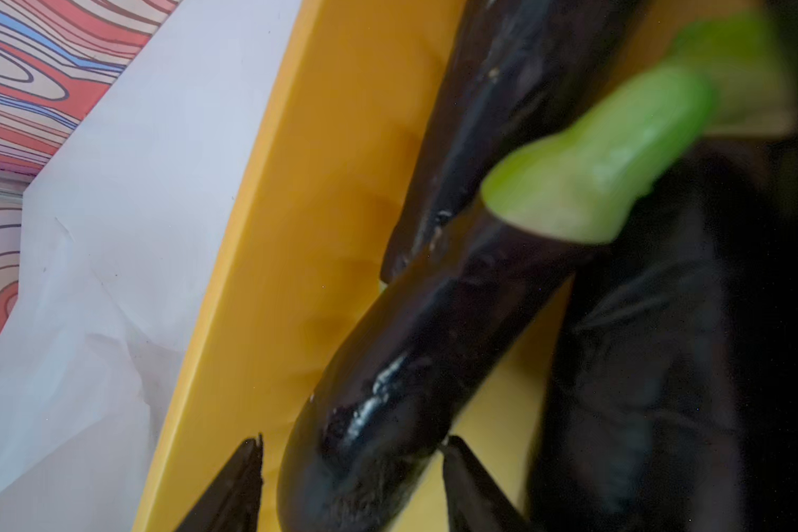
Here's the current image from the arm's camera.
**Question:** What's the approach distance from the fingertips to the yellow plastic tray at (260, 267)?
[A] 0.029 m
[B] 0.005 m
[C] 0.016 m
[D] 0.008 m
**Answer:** [A] 0.029 m

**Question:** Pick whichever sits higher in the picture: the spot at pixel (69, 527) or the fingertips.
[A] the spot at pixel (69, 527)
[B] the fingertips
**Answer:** [B] the fingertips

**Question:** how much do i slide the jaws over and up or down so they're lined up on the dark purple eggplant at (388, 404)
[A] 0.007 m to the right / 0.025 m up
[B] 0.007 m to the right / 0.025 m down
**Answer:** [A] 0.007 m to the right / 0.025 m up

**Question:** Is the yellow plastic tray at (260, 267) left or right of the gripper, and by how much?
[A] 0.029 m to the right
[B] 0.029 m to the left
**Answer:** [B] 0.029 m to the left

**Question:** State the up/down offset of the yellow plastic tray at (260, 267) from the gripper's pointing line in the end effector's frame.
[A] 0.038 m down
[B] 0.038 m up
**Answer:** [B] 0.038 m up

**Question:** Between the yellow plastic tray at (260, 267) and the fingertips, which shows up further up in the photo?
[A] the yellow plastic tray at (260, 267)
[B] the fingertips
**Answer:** [A] the yellow plastic tray at (260, 267)

